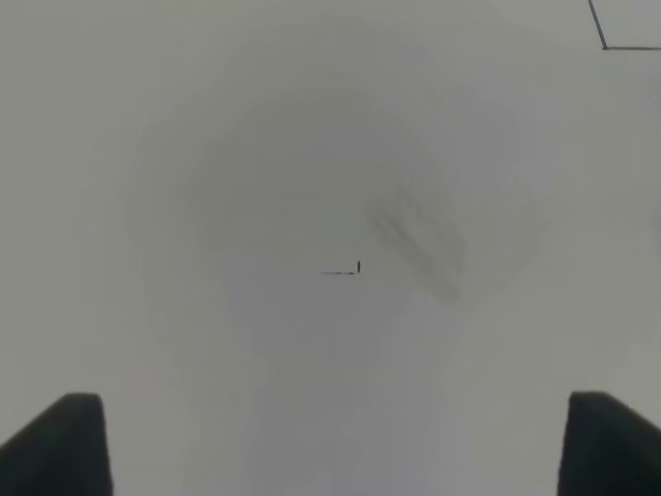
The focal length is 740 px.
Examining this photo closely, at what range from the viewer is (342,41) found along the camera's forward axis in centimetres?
48.5

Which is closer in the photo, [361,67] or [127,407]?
[127,407]

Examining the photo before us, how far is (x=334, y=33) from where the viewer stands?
48.9 centimetres

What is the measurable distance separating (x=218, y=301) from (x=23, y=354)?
9.6 cm

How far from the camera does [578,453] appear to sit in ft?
0.374

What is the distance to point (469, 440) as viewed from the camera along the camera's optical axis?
0.343 m

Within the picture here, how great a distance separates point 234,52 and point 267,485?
0.276m

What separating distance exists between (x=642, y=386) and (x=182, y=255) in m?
0.235

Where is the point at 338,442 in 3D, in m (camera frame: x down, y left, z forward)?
(0.088, -0.004, 0.341)

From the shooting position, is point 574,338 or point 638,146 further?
point 638,146

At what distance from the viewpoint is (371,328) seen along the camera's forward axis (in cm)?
37.2

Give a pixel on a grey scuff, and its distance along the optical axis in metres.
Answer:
(421, 239), 0.401 metres

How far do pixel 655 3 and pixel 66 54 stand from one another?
393mm

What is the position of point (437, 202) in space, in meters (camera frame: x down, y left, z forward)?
(-0.025, -0.060, 0.415)

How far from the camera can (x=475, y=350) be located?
0.367 metres

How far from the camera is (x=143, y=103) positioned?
45.1 cm

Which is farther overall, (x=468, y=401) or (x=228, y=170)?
(x=228, y=170)

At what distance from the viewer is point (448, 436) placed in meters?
0.343
